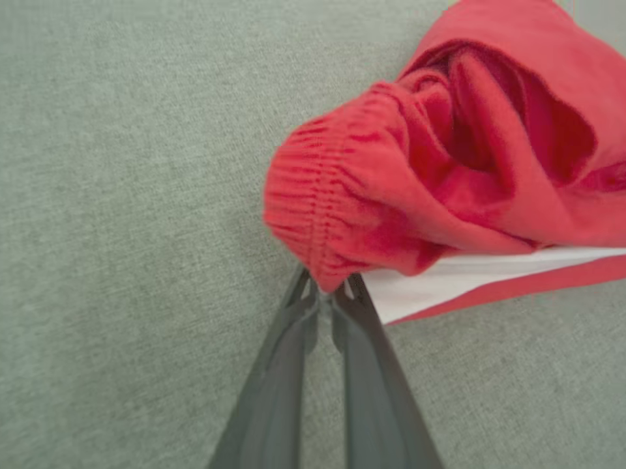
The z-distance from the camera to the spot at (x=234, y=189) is 125 mm.
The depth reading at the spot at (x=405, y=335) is 119 mm.
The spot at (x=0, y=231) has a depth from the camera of 105 mm.
